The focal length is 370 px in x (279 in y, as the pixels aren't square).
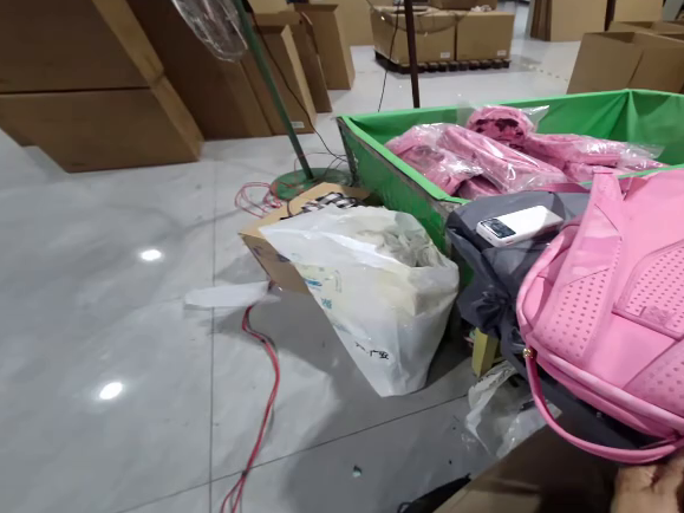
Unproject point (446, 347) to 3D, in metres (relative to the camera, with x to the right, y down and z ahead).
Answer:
(0.338, 0.403, 1.181)

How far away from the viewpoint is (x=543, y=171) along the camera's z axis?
1.07m

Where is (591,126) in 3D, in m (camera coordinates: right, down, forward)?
(1.484, -1.077, 1.950)

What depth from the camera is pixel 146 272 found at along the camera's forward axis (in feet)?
6.27

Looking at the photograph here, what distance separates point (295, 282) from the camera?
5.121ft

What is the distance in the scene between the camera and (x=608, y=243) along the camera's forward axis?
14.53 inches

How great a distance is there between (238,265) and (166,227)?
0.61 meters

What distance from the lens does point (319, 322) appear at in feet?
4.58

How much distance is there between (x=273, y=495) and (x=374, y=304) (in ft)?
2.20

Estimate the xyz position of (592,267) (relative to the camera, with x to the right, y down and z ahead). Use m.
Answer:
(0.268, 0.016, 0.348)

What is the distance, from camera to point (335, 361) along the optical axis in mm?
1240

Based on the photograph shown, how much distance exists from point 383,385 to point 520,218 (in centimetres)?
75.2

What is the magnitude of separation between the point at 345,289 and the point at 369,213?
0.25m

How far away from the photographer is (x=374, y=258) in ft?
2.62

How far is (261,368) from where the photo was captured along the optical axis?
4.241 feet

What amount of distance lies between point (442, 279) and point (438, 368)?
52.0 cm

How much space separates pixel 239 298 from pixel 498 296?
1207 mm

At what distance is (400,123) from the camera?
1738 millimetres
